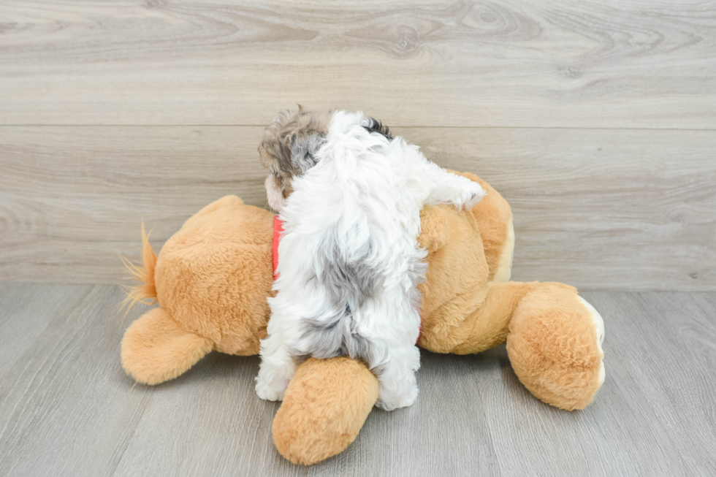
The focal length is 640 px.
Judging by eye, the fluffy white puppy is 21.5 in from the camera.
From where the picture was taken, the point at 90,132 is about 29.3 in away.
The estimated depth of the point at 110,55 from the camera is 28.0 in.
Measured from the camera, the point at 182,43 is 27.6 in away.
The point at 41,253 is at a depth of 32.2 in.
